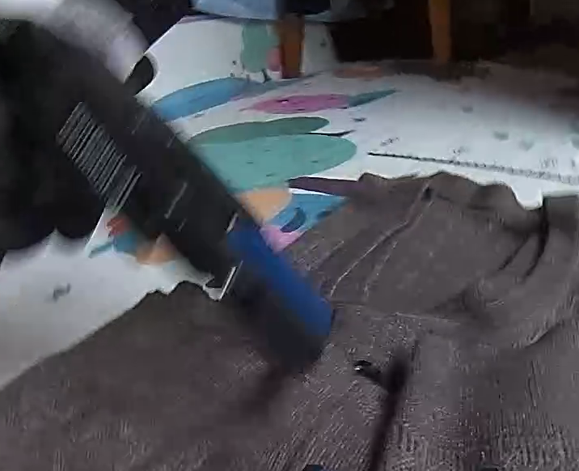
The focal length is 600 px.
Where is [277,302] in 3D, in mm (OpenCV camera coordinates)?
(-4, 23, 211)

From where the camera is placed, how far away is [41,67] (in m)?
0.187

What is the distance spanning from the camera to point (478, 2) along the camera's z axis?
126.1cm

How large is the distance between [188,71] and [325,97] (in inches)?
12.11

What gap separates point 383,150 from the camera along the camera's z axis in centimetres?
67.4

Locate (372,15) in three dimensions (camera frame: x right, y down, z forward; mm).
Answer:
(188, -564, 1454)

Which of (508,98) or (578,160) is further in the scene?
(508,98)

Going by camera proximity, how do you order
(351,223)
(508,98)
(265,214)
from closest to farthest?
(351,223) → (265,214) → (508,98)

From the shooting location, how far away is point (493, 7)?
1.290m

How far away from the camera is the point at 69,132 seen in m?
0.189

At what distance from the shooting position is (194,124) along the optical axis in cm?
98.0

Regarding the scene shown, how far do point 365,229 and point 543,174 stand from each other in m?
0.236

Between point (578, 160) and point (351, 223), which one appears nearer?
point (351, 223)

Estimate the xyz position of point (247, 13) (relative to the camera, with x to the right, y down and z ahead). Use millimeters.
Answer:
(-104, -478, 1235)

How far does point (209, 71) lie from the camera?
121.4 centimetres

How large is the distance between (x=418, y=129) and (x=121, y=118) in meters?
0.601

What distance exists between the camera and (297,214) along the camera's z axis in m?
0.520

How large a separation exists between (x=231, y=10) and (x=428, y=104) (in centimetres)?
53.2

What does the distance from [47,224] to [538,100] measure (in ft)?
2.652

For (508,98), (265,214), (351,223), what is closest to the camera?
(351,223)

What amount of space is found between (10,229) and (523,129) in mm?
642

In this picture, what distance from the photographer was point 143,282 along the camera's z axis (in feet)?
1.467
